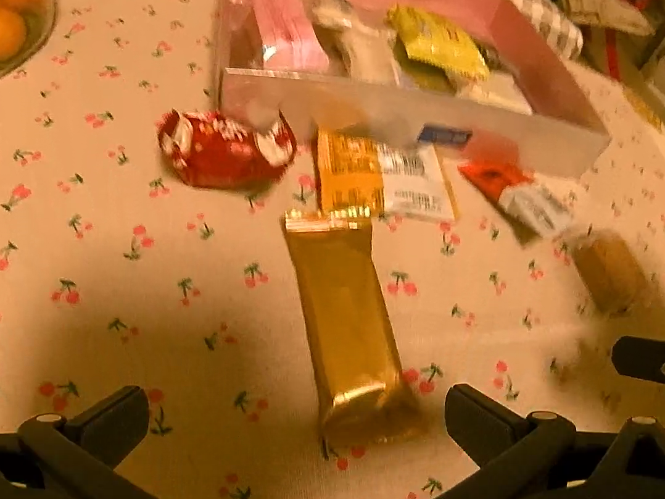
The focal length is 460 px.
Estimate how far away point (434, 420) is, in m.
0.181
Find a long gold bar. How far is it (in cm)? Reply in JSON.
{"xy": [350, 331], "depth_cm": 18.5}
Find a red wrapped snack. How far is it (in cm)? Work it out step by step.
Position in the image: (226, 155)
Opposite edges: (159, 147), (296, 155)
Apparent span = sqrt((296 - 159)^2 + (155 - 147)^2) = 137 px
Actual span: about 6.4 cm
Depth = focal length * actual span / apparent span = 460 * 6.4 / 137 = 21.5 cm
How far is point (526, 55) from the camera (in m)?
0.320
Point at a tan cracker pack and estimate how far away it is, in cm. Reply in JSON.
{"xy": [609, 272], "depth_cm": 21.7}
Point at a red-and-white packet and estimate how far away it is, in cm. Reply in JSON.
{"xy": [516, 196], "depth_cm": 23.2}
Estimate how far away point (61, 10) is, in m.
0.286
